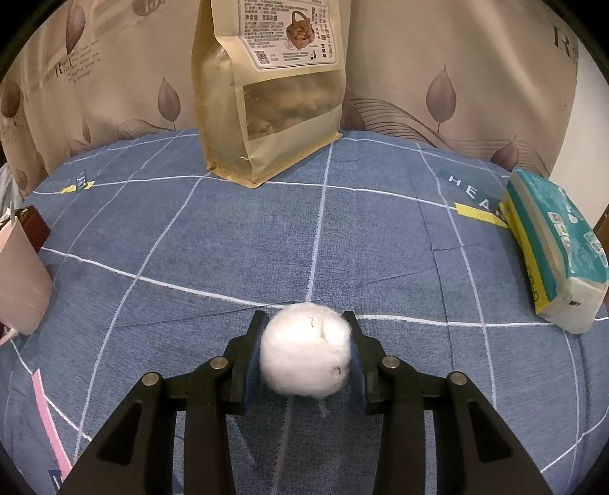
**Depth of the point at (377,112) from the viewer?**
28 cm

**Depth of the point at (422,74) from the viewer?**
22 cm

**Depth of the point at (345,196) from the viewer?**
20 cm

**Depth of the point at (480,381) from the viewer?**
9 cm

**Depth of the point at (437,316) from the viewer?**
12 cm

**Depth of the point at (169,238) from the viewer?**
16 cm

